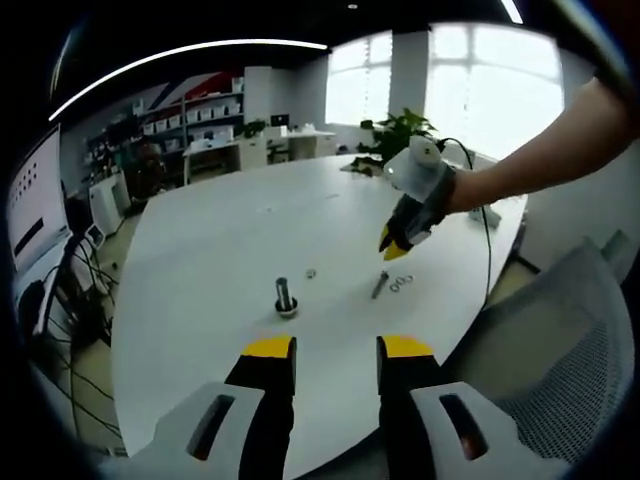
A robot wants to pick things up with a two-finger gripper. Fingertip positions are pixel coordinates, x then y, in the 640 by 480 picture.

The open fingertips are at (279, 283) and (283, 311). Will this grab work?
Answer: Yes

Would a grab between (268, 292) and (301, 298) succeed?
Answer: Yes

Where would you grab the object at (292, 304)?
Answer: [[265, 301], [302, 291]]

